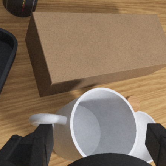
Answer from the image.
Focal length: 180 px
Input: how far is the mug near 92,125 away from the gripper tips
Give it in cm. Answer in JSON.
Output: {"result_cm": 16.1}
Input: Fingertips to the box near 93,49, what's the distance? Give it in cm. Answer in JSON.
Output: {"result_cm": 15.0}
